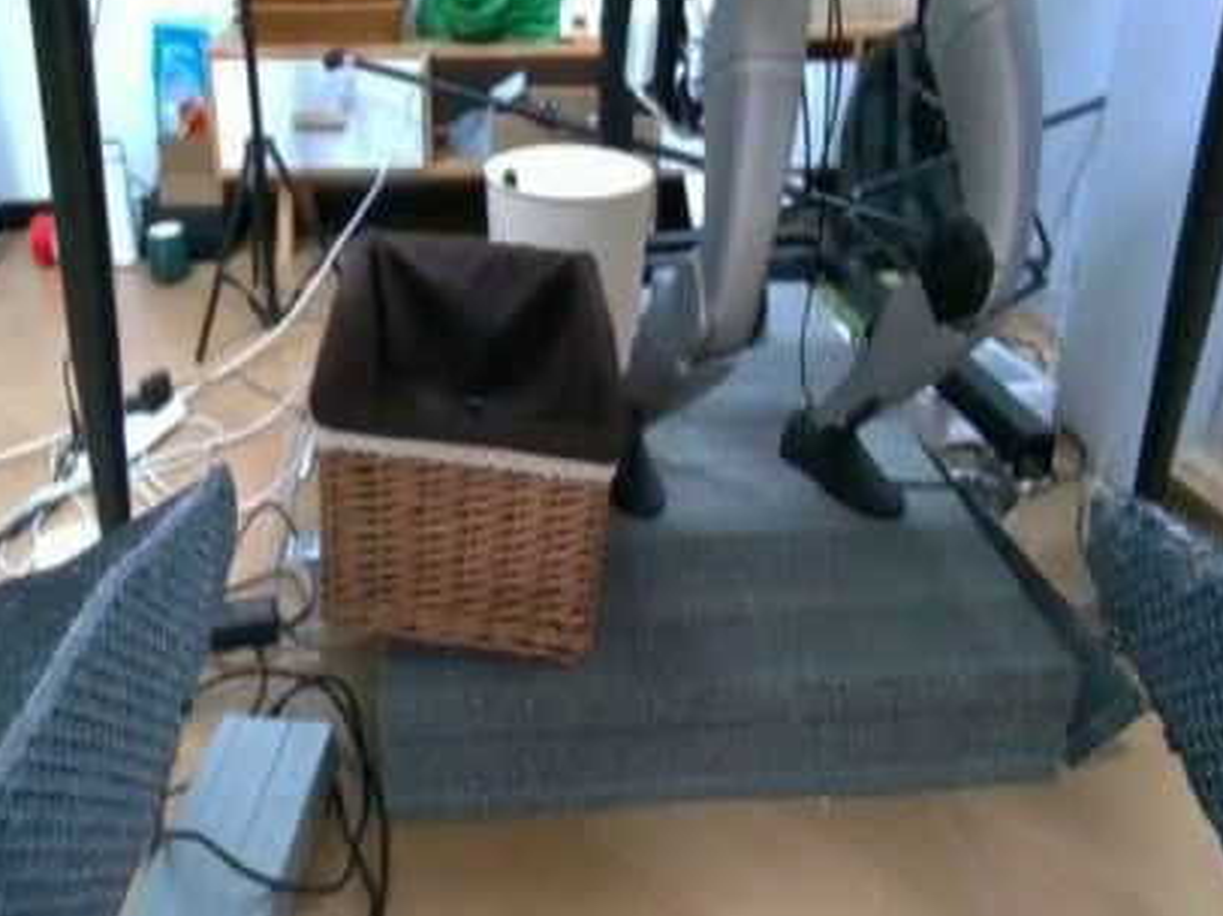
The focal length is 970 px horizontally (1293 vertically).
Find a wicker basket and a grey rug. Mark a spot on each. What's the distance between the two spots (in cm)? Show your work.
Wicker basket: pixel (456, 543), depth ≈ 100.7 cm
Grey rug: pixel (790, 646), depth ≈ 109.1 cm
Difference across the image ≈ 37.9 cm
Depth difference = 109.1 - 100.7 = 8.4 cm
Distance = √(difference across the image² + depth difference²) = √(37.9² + 8.4²) = 38.8 cm
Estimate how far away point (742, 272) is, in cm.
106.0
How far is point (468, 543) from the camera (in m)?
1.01
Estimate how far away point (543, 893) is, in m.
0.98
